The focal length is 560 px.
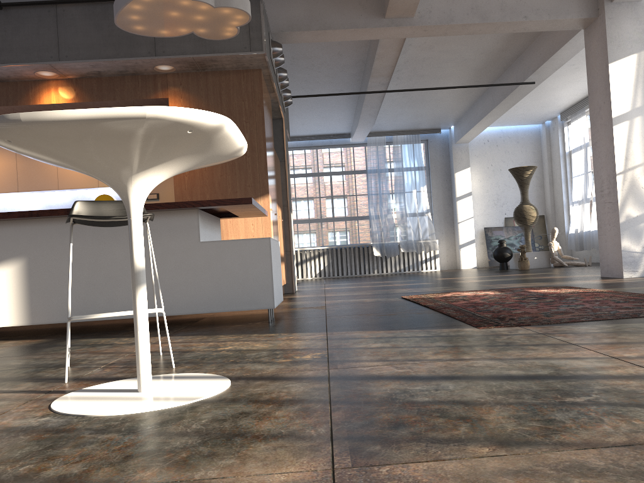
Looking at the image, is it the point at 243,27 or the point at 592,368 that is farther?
the point at 243,27

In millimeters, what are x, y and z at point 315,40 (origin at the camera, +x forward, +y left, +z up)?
(7324, 401, 2803)

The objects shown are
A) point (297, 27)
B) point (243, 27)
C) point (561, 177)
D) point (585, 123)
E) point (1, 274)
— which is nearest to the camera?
point (1, 274)

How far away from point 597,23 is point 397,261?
903cm

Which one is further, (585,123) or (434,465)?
(585,123)

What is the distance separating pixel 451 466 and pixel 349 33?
683 centimetres

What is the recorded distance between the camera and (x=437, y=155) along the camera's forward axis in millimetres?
15886

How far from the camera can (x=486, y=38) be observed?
9212 mm

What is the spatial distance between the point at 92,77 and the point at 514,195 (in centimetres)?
1234

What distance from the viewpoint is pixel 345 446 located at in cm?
132

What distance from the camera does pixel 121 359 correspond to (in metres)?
2.92

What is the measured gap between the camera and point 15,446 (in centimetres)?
149

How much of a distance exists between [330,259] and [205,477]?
1420cm

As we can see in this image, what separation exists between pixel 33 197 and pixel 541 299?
620cm

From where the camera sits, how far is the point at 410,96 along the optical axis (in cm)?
1229

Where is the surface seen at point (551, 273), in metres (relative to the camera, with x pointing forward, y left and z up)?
(9.31, -3.45, -0.34)

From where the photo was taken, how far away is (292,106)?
12478 mm

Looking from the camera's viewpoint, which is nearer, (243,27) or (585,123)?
(243,27)

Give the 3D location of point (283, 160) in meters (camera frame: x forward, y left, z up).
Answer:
(8.65, 0.96, 1.44)

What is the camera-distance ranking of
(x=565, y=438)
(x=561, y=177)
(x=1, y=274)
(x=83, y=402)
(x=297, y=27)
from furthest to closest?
(x=561, y=177) → (x=297, y=27) → (x=1, y=274) → (x=83, y=402) → (x=565, y=438)

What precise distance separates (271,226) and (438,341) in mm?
3908

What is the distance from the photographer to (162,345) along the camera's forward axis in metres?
3.37

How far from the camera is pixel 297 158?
51.5ft
